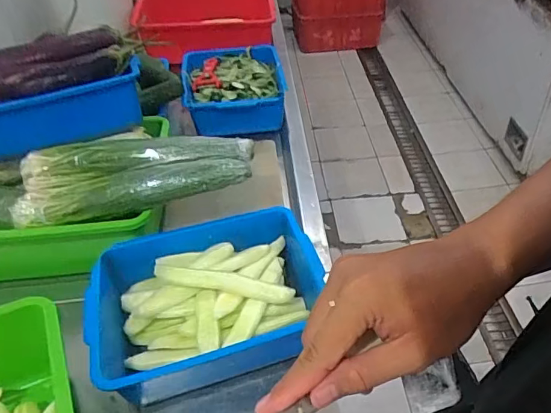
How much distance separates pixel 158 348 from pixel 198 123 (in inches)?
22.33

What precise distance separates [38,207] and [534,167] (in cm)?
201.8

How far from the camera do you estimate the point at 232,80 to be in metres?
1.160

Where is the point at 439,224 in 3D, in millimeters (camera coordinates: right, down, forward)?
(752, 84, 2083)

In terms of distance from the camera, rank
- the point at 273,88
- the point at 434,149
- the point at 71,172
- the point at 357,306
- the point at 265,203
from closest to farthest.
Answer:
1. the point at 357,306
2. the point at 71,172
3. the point at 265,203
4. the point at 273,88
5. the point at 434,149

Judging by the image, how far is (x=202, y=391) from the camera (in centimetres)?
63.8

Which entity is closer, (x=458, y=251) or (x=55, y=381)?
(x=458, y=251)

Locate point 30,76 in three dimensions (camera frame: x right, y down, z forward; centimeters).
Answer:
(-37.2, -20.0, 78.1)

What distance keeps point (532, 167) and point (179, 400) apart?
6.460 ft

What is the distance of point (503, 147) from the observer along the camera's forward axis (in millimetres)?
2373

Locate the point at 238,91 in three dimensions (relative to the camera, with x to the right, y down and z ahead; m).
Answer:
(-0.085, -0.273, 1.135)

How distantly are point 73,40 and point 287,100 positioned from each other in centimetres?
44.3

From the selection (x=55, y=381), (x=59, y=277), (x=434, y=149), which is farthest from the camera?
(x=434, y=149)

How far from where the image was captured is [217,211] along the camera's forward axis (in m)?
0.949

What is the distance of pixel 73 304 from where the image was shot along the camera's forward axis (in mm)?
770

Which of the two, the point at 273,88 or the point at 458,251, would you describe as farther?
the point at 273,88

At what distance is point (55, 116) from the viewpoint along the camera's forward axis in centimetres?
79.5

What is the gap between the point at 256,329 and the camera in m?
0.662

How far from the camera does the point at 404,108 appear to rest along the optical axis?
2747 millimetres

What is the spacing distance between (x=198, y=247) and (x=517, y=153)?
6.499 feet

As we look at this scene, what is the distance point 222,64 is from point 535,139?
153.0cm

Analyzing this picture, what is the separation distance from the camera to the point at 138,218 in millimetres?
751
